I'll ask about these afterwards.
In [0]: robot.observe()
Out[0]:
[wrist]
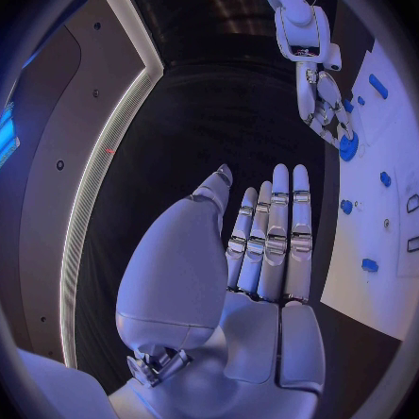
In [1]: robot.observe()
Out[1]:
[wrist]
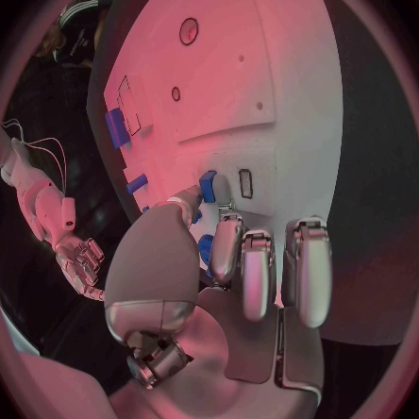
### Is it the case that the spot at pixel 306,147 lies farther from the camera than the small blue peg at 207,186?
Nope.

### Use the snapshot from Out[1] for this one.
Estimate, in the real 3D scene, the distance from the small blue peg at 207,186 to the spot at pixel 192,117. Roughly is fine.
Approximately 59 mm.

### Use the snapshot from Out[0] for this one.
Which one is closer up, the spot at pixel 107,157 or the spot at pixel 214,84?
The spot at pixel 214,84.

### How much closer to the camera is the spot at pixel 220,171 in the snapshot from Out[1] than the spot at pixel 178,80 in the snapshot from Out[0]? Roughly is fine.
894 mm.

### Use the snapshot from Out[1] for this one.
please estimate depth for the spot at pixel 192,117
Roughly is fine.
Approximately 117 mm.

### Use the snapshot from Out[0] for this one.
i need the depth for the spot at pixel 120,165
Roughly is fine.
Approximately 946 mm.

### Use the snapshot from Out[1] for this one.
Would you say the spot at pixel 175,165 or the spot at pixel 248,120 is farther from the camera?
The spot at pixel 175,165.

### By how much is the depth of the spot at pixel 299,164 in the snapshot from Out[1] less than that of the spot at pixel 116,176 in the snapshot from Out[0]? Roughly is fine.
839 mm.

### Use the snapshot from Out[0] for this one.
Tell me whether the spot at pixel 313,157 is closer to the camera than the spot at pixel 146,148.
Yep.

